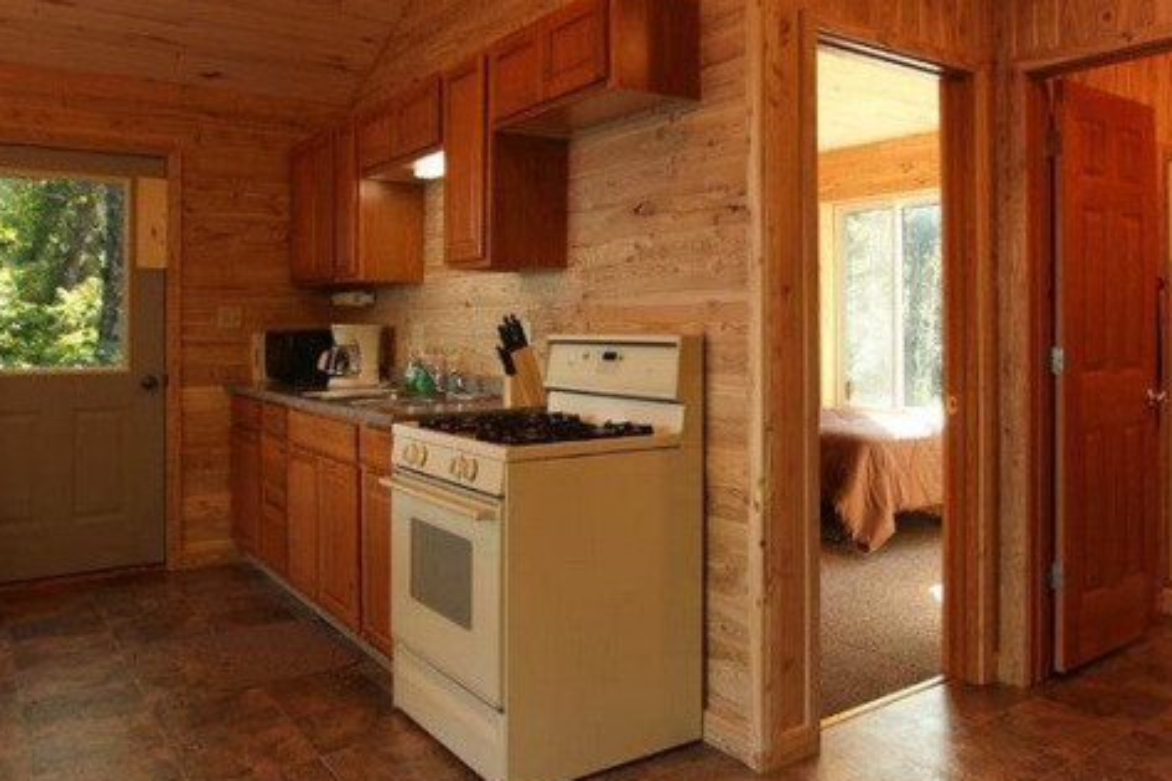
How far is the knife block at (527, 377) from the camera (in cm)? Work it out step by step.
Endpoints: (526, 347), (526, 407)
Actual size ≈ 22.0 cm
Apparent size = 407 - 347 = 60 px
Focal length ≈ 990 px
Depth = focal length * actual size / apparent size = 990 * 22.0 / 60 = 363.0 cm
